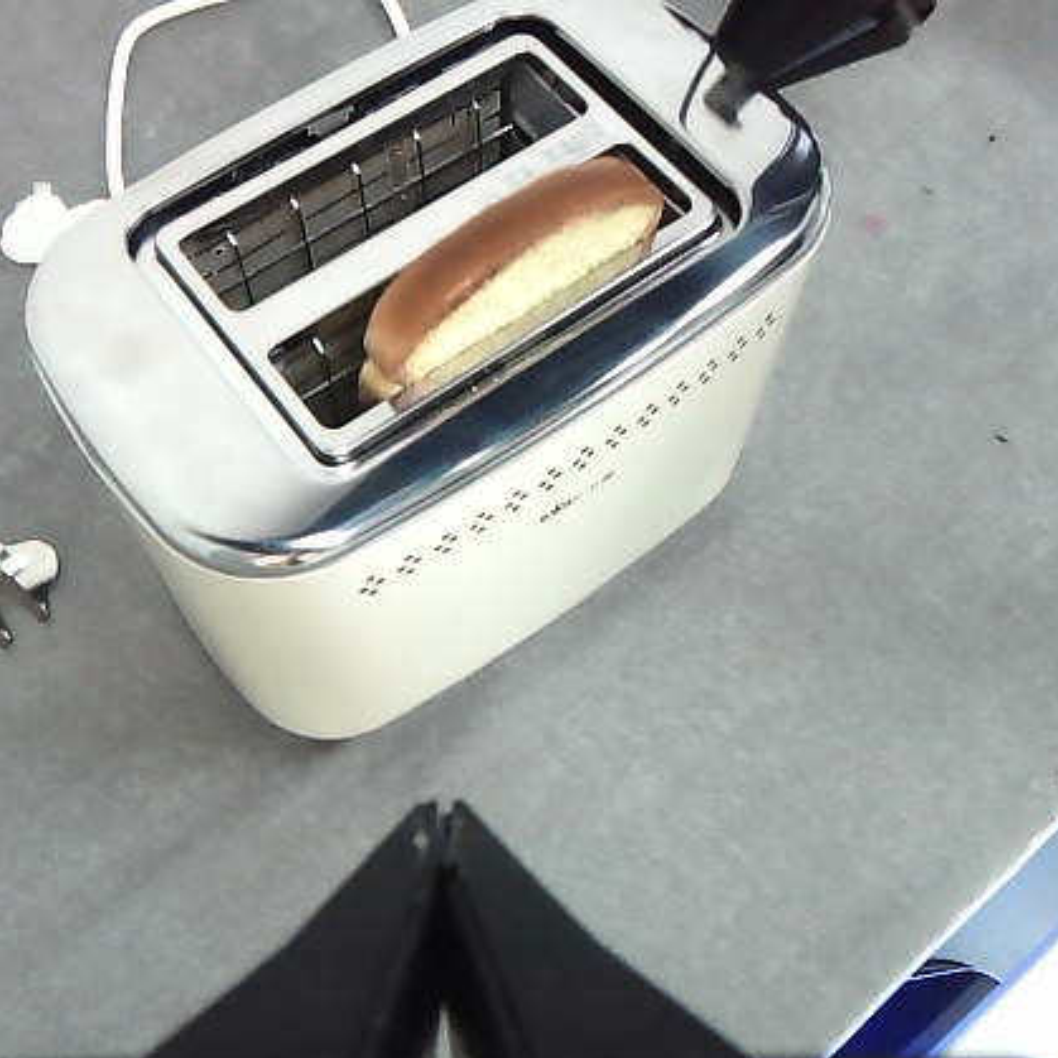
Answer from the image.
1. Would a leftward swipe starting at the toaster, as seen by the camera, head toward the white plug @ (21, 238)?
yes
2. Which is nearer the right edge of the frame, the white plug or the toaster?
the toaster
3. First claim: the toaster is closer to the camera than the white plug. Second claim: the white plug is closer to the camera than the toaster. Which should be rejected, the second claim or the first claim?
the second claim
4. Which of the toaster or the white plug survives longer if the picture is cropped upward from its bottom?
the white plug
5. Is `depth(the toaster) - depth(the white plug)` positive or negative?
negative
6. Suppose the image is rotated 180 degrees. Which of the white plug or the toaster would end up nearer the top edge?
the toaster
